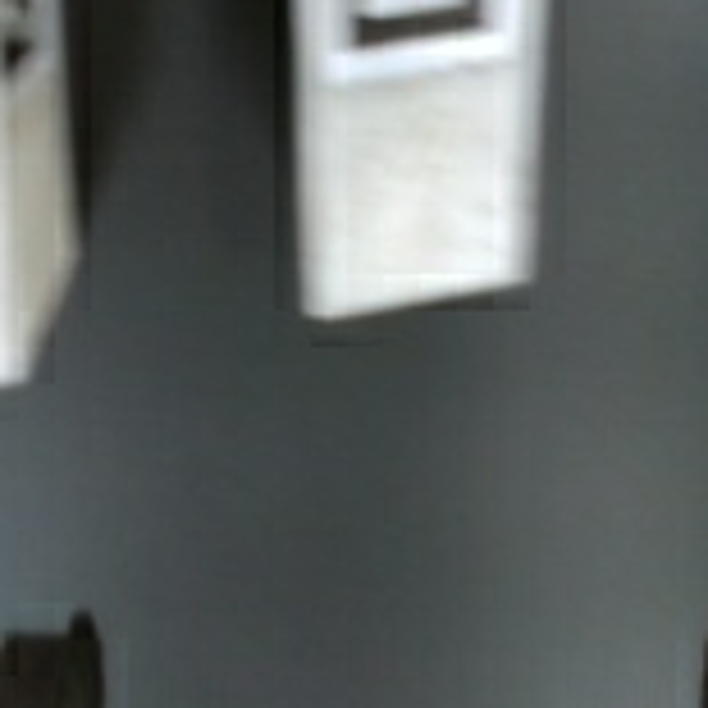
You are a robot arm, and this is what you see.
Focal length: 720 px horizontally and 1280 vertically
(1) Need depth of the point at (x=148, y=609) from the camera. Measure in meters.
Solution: 0.141
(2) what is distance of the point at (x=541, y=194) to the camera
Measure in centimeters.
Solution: 13.2
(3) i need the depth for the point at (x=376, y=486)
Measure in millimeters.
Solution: 142
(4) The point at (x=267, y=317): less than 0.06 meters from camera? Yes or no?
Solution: no
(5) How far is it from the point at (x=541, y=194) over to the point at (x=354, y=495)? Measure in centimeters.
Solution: 4.8
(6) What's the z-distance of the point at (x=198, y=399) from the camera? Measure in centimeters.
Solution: 13.2
